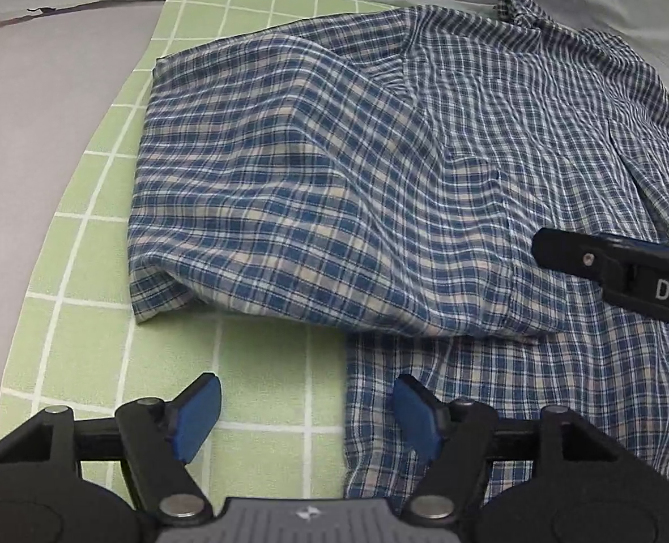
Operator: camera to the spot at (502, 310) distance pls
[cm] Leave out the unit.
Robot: 17.0
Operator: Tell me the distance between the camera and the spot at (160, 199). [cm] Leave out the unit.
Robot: 16.4
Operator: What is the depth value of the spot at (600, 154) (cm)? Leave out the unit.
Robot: 26.3
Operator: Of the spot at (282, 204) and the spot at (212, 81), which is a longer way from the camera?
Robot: spot at (212, 81)
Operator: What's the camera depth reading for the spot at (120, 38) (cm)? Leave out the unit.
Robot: 28.1
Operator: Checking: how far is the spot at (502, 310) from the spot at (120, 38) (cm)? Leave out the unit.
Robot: 34.5
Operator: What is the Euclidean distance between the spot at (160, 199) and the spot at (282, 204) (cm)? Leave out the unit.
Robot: 5.6
